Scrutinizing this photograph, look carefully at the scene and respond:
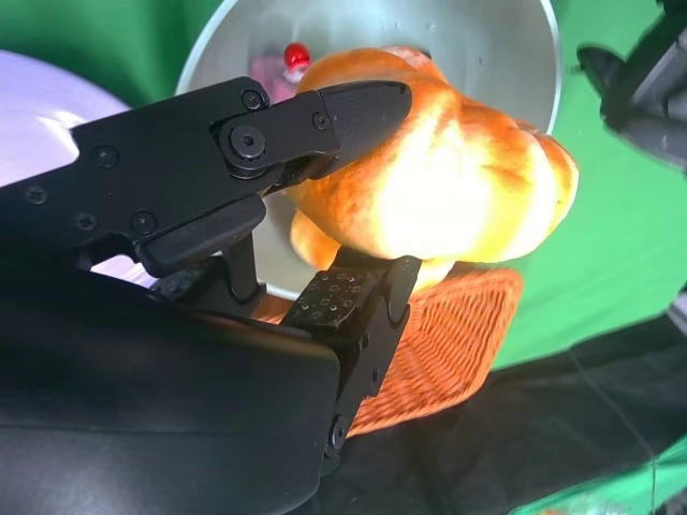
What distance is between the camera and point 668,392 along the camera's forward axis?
969mm

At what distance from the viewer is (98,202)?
0.067 meters

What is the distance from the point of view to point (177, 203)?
74 millimetres

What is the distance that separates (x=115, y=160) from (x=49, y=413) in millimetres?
41

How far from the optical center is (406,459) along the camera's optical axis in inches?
33.45

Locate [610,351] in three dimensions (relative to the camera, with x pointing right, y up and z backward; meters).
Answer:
(0.659, -0.239, -1.038)

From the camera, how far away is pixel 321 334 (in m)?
0.106

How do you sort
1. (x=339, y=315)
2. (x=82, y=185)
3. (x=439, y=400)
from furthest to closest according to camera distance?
(x=439, y=400) > (x=339, y=315) > (x=82, y=185)

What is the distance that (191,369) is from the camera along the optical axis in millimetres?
61

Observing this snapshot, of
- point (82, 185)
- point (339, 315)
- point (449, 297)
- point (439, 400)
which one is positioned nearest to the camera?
point (82, 185)

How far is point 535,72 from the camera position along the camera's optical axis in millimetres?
224

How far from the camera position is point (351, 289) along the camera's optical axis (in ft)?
0.376

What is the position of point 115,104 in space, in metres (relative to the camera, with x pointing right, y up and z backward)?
(-0.126, 0.083, -0.223)

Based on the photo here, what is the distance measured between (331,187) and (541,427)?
985 millimetres

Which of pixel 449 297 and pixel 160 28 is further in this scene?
pixel 449 297

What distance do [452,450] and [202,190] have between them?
3.039 ft

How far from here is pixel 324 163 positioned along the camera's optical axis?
9.3 cm

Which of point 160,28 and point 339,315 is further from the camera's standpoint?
point 160,28

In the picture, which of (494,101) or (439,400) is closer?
(494,101)

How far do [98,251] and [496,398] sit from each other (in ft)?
3.309

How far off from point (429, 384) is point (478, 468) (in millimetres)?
536

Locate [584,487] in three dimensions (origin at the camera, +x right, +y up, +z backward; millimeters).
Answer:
(482, -472, -840)

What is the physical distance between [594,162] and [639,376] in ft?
2.782
